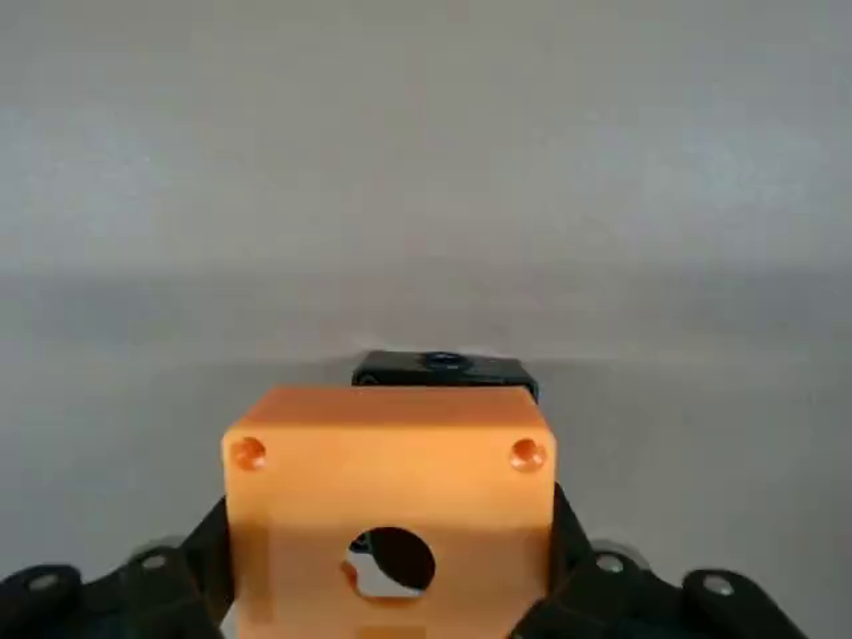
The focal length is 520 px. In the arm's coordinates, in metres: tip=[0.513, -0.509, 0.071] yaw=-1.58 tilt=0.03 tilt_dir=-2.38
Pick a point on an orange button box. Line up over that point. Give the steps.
Orange button box: pixel (390, 498)
Where the gripper would land: (409, 417)
Gap right in the image ≈ -0.001 m
Gap up in the image ≈ 0.017 m (measured in the arm's xy plane; from this camera angle, the point appears below the landing spot)
Image right, in the arm's axes = (cos(yaw), sin(yaw)) = (cos(-1.58), sin(-1.58)) = (-0.009, -1.000)
Image up, in the arm's axes = (-sin(yaw), cos(yaw)) = (1.000, -0.009)
Move = gap right * image right + gap up * image up = -0.001 * (-0.009, -1.000) + 0.017 * (1.000, -0.009) = (0.017, 0.001) m
New position = tip + move = (0.513, -0.509) + (0.017, 0.001) = (0.530, -0.508) m
Distance to move = sqrt(0.017^2 + 0.001^2) = 0.017 m
Already lined up (within 0.02 m)? 0.017 < 0.02, so yes
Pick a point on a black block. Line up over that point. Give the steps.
Black block: pixel (445, 368)
Where the gripper would land: (409, 417)
Gap right in the image ≈ 0.015 m
Gap up in the image ≈ 0.028 m
Image right, in the arm's axes = (cos(yaw), sin(yaw)) = (cos(-1.58), sin(-1.58)) = (-0.009, -1.000)
Image up, in the arm's axes = (-sin(yaw), cos(yaw)) = (1.000, -0.009)
Move = gap right * image right + gap up * image up = 0.015 * (-0.009, -1.000) + 0.028 * (1.000, -0.009) = (0.028, -0.015) m
New position = tip + move = (0.513, -0.509) + (0.028, -0.015) = (0.541, -0.524) m
Distance to move = sqrt(0.028^2 + (-0.015)^2) = 0.032 m
Already lined up (within 0.02 m)? 0.032 >= 0.02, so no
